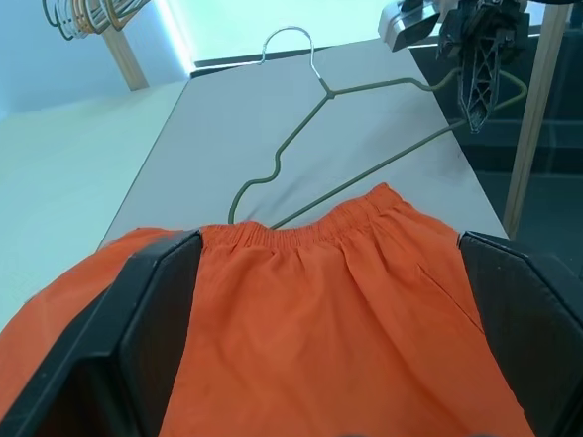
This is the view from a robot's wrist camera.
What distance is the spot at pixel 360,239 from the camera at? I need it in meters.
Around 0.305 metres.
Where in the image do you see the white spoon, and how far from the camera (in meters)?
I don't see the white spoon anywhere in the frame.
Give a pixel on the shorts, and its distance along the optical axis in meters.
324,313, 0.261 metres
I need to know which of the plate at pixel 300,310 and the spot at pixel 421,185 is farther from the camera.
This photo doesn't show any plate.
